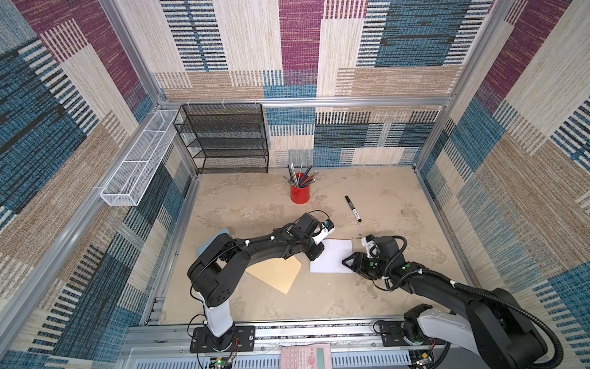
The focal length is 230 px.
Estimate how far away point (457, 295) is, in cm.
49.9
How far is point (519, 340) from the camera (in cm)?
42.2
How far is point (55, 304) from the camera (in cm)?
54.3
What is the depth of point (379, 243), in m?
0.719
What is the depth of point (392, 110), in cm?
102.1
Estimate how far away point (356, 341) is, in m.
0.746
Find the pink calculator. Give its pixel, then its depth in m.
(303, 356), 0.707 m
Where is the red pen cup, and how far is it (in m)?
(299, 194), 1.036 m
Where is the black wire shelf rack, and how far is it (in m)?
(219, 138), 1.105 m
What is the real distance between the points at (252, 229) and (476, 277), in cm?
89.0
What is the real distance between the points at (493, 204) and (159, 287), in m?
1.252
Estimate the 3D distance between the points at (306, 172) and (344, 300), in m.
0.529
